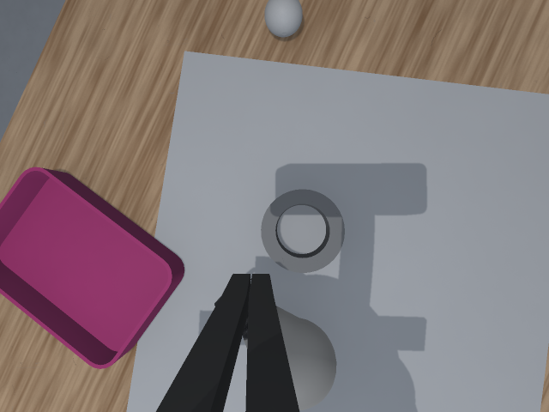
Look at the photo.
What's the depth to the tray @ <81, 266>?

Roughly 19.9 cm.

The bulb @ <283, 16> closer than 40 cm to the lens? Return a boolean.

True

Are the camera and pixel <194, 70> more than 10 cm apart? Return a boolean.

True

Q: distance between the bulb @ <283, 16> and the tray @ <81, 266>?

Roughly 20.5 cm.

how far between pixel <105, 213> and pixel <367, 366>

Roughly 19.1 cm.

Estimate depth: pixel <37, 263>.

Roughly 20.0 cm.

